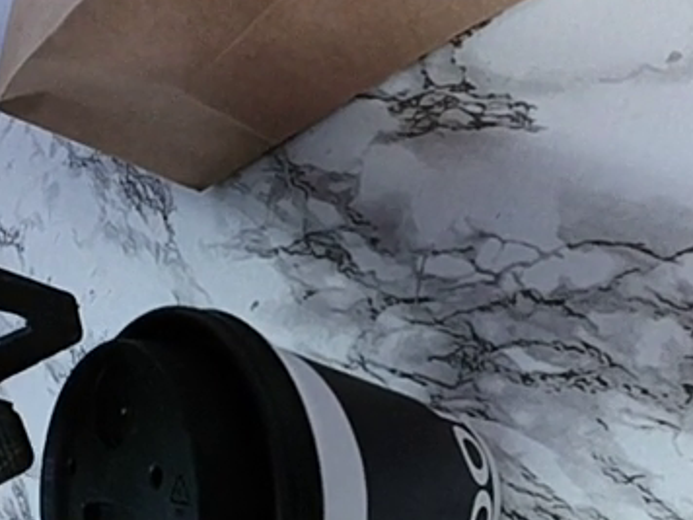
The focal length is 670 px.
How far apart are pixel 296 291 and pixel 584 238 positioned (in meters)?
0.12

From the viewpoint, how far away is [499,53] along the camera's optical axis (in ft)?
0.83

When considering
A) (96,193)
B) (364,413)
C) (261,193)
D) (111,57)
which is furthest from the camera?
(96,193)

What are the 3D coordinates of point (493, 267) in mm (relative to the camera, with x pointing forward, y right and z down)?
(231, 51, 2)

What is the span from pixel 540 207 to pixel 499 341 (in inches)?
1.90

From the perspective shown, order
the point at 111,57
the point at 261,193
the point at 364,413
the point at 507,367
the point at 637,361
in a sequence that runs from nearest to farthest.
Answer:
the point at 364,413, the point at 637,361, the point at 507,367, the point at 111,57, the point at 261,193

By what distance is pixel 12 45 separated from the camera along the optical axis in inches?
10.13

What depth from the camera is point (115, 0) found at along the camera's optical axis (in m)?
0.22

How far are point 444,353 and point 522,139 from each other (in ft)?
0.27

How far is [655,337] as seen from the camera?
0.19 meters

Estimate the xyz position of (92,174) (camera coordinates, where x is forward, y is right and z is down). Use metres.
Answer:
(0.427, -0.169, -0.060)

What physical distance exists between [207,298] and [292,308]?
0.06 meters

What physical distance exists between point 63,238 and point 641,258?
36.9 centimetres

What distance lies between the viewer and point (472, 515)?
0.603 ft

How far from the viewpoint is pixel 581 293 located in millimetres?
209

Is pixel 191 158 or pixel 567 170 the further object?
pixel 191 158

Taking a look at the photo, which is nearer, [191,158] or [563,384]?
[563,384]

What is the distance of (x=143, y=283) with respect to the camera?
0.36 metres

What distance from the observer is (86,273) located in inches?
15.69

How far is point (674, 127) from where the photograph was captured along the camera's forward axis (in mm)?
202

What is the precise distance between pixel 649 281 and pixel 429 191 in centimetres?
9.3

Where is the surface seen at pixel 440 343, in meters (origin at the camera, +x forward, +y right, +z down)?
(0.235, 0.034, 0.029)

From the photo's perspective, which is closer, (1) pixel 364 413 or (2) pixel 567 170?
(1) pixel 364 413
